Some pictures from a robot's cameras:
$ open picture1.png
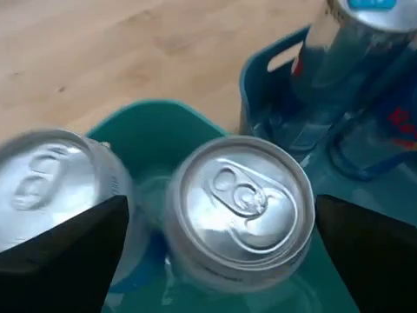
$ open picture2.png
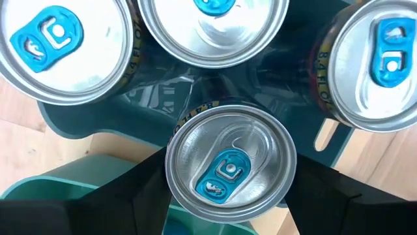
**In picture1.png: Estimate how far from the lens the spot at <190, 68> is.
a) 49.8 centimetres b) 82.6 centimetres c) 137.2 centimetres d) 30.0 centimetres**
d

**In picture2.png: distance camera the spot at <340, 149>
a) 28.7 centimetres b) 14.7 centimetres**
b

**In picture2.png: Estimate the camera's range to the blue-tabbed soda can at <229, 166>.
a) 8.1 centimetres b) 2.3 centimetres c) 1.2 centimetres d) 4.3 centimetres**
a

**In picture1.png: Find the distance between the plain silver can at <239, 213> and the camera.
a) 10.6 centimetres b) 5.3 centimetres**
a

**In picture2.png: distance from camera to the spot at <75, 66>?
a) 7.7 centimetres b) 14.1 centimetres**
a

